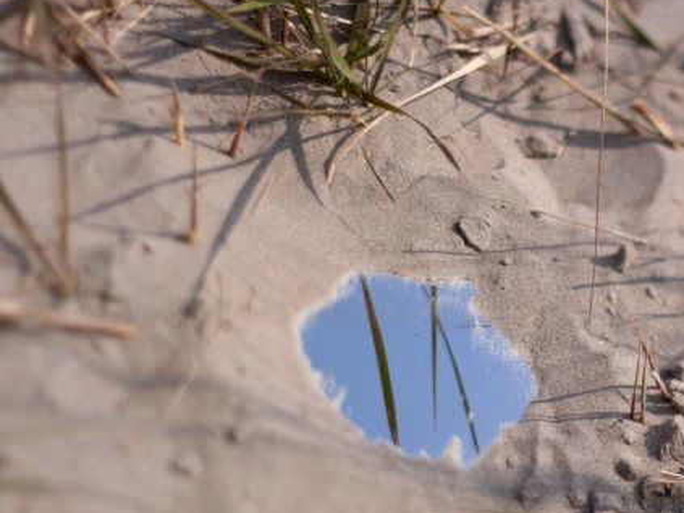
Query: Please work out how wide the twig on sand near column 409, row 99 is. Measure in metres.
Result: 0.004 m wide.
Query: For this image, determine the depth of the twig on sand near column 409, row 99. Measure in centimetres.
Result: It's about 53.7 cm away.
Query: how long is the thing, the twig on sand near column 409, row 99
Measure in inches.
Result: I'd put the twig on sand near column 409, row 99 at 4.4 in.
